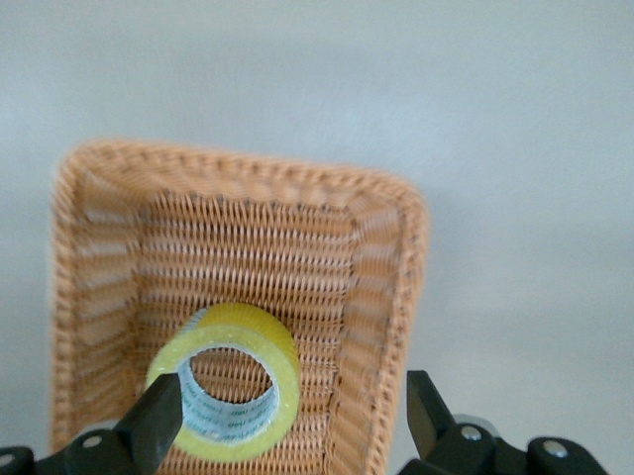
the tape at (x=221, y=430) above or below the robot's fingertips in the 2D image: Below
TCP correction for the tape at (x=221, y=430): 6.3 centimetres left; 10.0 centimetres down
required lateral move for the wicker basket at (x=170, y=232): Left
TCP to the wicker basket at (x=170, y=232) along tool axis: 14.2 centimetres
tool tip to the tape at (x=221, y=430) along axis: 11.5 centimetres
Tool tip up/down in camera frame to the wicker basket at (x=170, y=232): Up
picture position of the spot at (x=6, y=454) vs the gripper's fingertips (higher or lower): Lower
